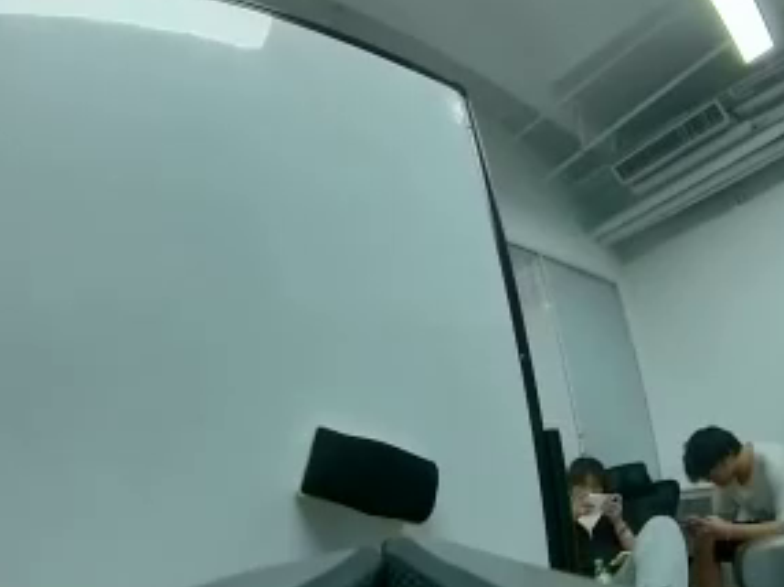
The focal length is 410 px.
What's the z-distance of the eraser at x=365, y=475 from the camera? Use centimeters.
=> 29.8
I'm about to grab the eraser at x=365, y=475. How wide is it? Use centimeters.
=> 5.6
